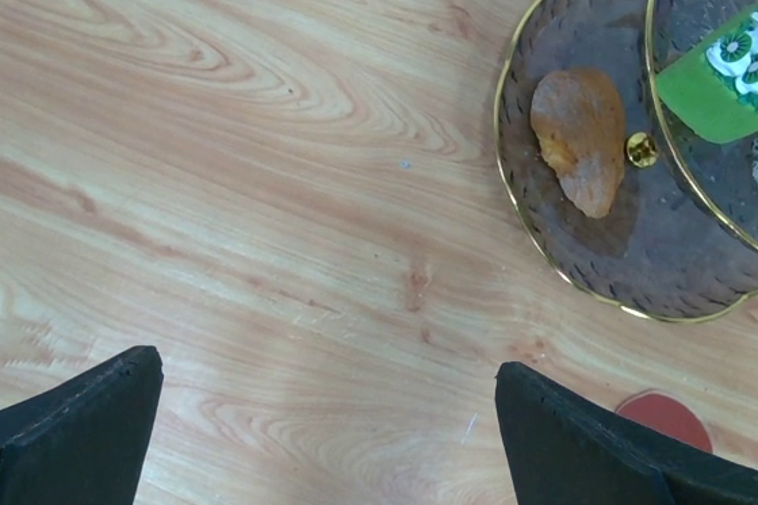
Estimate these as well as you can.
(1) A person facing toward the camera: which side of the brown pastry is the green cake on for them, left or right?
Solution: left
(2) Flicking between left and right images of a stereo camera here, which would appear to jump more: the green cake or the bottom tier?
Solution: the green cake
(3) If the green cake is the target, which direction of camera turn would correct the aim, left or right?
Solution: right
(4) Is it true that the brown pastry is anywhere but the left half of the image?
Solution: yes
